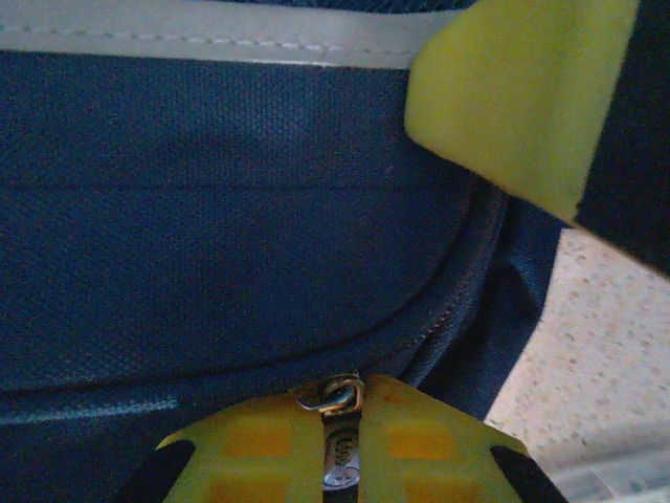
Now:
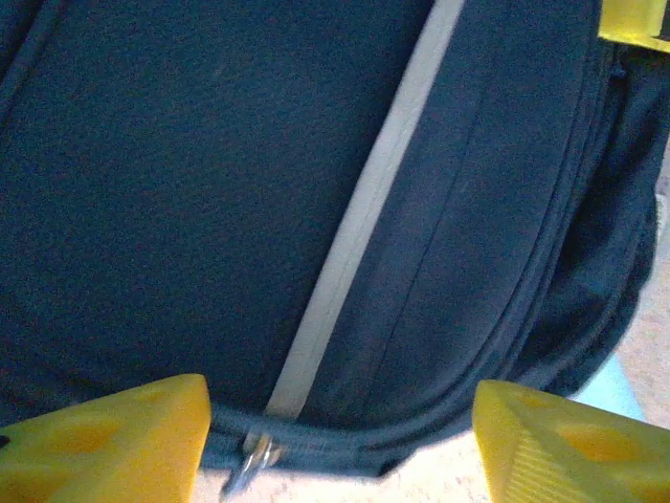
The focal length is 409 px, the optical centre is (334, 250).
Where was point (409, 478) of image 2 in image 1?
out of view
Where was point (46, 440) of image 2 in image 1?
on the gripper
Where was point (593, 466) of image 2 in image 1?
on the gripper
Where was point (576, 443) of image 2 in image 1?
on the gripper
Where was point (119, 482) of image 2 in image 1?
on the gripper
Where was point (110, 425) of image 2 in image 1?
on the gripper
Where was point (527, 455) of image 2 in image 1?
on the gripper
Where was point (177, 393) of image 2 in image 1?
on the gripper
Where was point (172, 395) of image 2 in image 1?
on the gripper
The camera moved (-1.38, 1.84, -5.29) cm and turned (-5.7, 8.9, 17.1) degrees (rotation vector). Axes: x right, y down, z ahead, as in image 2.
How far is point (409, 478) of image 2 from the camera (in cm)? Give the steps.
Match in image 1: out of view, so can't triangulate
Depth by eye ~ 22.4 cm
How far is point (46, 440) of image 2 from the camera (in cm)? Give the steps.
Match in image 1: it moves with the camera, so can't triangulate
Depth by eye ~ 6.4 cm
